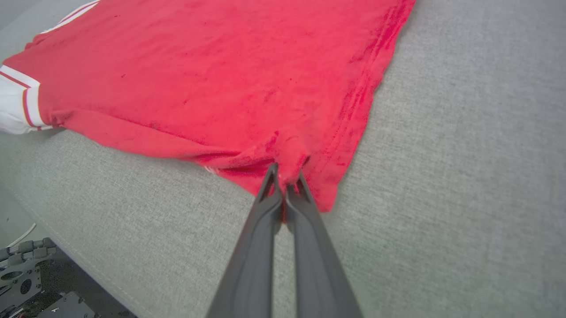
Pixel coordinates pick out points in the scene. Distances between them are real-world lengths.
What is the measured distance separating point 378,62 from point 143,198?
0.214 meters

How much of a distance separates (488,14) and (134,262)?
368 millimetres

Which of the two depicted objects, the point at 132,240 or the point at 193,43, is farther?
the point at 193,43

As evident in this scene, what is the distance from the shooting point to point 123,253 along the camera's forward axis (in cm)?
15.6

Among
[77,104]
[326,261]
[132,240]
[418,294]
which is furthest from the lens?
[77,104]

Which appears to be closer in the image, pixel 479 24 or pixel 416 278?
pixel 416 278

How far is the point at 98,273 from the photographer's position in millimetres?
155

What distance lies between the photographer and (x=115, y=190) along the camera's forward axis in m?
0.173

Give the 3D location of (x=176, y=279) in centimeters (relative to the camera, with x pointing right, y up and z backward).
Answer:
(-7.0, -8.4, -14.2)

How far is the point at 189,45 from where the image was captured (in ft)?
0.721

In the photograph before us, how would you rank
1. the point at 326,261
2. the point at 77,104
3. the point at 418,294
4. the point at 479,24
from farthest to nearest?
the point at 77,104, the point at 479,24, the point at 418,294, the point at 326,261

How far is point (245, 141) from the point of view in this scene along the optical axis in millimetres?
162

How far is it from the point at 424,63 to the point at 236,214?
186 millimetres

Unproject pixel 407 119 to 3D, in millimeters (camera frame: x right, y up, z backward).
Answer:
(89, 25, -150)

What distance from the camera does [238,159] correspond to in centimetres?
15.3

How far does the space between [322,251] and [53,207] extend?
246 mm

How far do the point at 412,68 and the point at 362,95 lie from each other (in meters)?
0.050

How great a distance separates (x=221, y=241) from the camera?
14.2 cm

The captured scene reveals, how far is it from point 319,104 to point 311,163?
0.048 m

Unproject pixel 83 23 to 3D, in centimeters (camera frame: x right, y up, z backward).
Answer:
(-27.0, 18.1, -28.1)

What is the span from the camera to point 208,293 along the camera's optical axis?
0.134 meters

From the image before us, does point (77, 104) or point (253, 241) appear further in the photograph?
point (77, 104)

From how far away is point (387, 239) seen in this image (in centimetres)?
12.5
